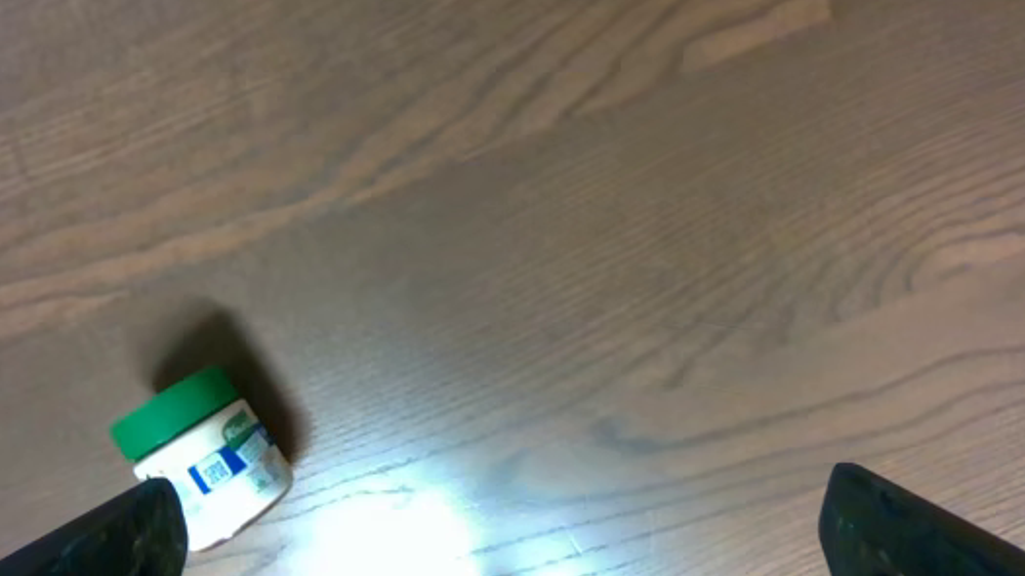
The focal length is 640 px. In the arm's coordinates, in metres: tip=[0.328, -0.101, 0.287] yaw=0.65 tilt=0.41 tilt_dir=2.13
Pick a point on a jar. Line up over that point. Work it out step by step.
Jar: pixel (194, 442)
Going straight down, the gripper lands at: (473, 342)
Offset right in the image ≈ -0.143 m
Offset up in the image ≈ -0.046 m
Image right, in the arm's axes = (cos(yaw), sin(yaw)) = (cos(0.65), sin(0.65)) = (0.796, 0.605)
Image up, in the arm's axes = (-sin(yaw), cos(yaw)) = (-0.605, 0.796)
Move = offset right × image right + offset up × image up = -0.143 × (0.796, 0.605) + (-0.046) × (-0.605, 0.796) = (-0.086, -0.123) m
Target = tip + move = (0.328, -0.101) + (-0.086, -0.123) = (0.242, -0.224) m
Distance to move = √((-0.086)² + (-0.123)²) = 0.150 m
Lined up already (within 0.02 m)? 0.150 ≥ 0.02, so no
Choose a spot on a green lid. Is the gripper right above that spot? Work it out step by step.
Green lid: pixel (198, 395)
Going straight down, the gripper lands at: (473, 342)
Offset right in the image ≈ -0.149 m
Offset up in the image ≈ -0.025 m
Image right, in the arm's axes = (cos(yaw), sin(yaw)) = (cos(0.65), sin(0.65)) = (0.796, 0.605)
Image up, in the arm's axes = (-sin(yaw), cos(yaw)) = (-0.605, 0.796)
Move = offset right × image right + offset up × image up = -0.149 × (0.796, 0.605) + (-0.025) × (-0.605, 0.796) = (-0.103, -0.110) m
Target = tip + move = (0.328, -0.101) + (-0.103, -0.110) = (0.225, -0.211) m
Distance to move = √((-0.103)² + (-0.110)²) = 0.151 m
Lined up (within 0.02 m)? 0.151 ≥ 0.02, so no
